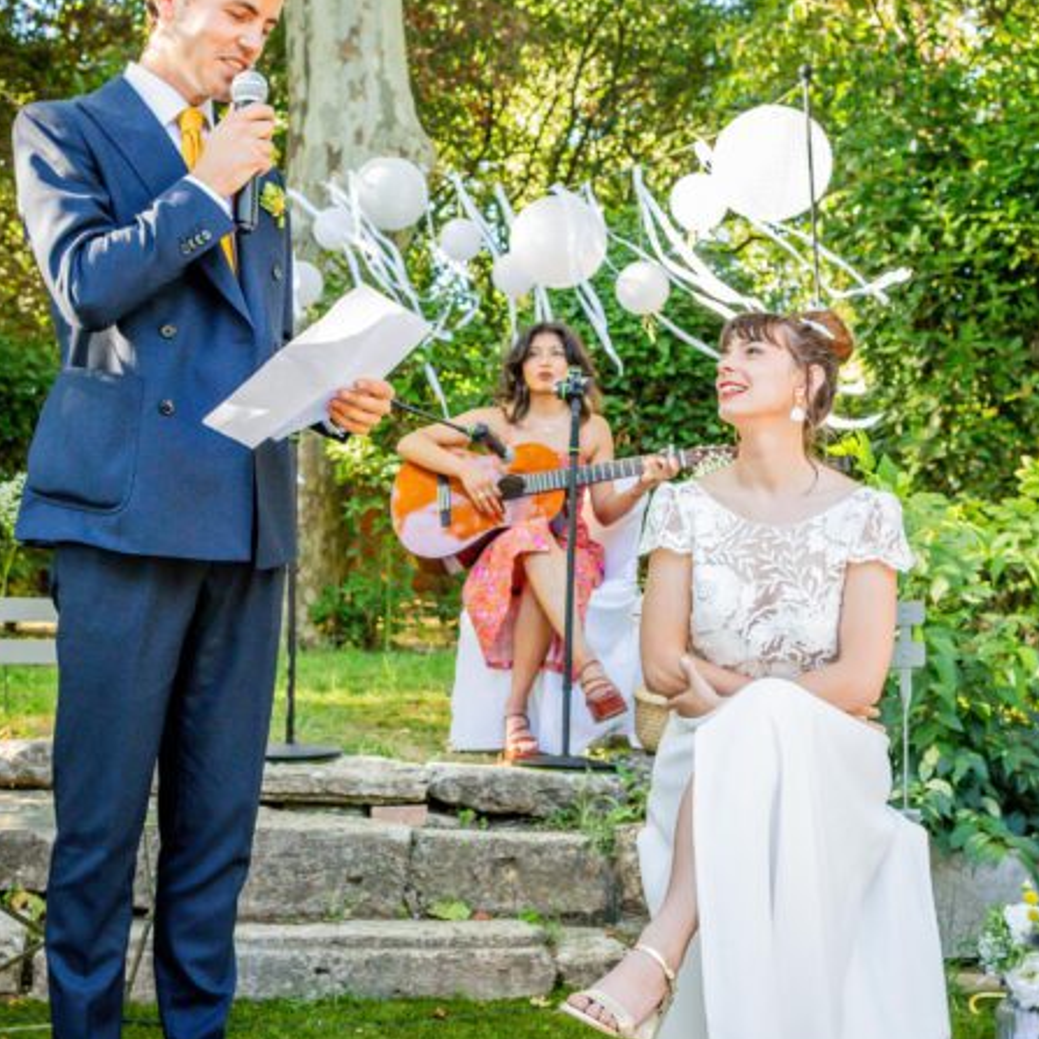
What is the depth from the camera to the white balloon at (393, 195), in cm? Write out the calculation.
Edge pixels: (350, 191), (429, 191)
True size across the line of sight ≈ 27.6 cm
Size in the image = 429 - 350 = 79 px
Focal length ≈ 1610 px
Depth = focal length * true size / size in the image = 1610 * 27.6 / 79 = 562.5 cm
